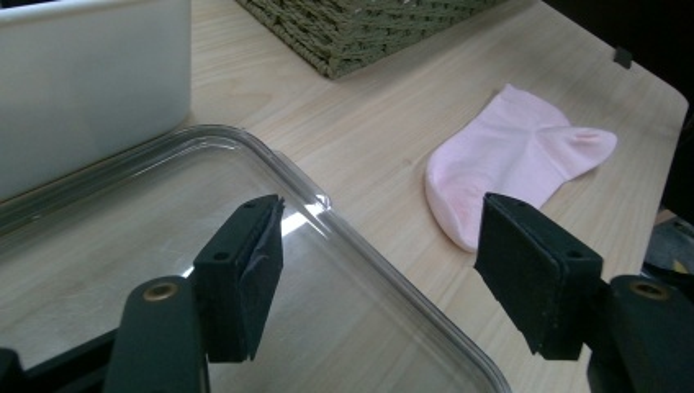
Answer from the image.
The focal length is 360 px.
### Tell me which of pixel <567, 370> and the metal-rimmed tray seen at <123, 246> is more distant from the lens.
Pixel <567, 370>

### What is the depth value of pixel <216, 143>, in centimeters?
Approximately 18.4 centimeters

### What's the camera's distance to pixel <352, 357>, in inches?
Approximately 5.7 inches

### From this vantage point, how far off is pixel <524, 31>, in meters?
Approximately 0.381 meters

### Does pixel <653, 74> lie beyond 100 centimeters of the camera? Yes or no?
No

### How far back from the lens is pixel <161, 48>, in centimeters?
Approximately 13.7 centimeters

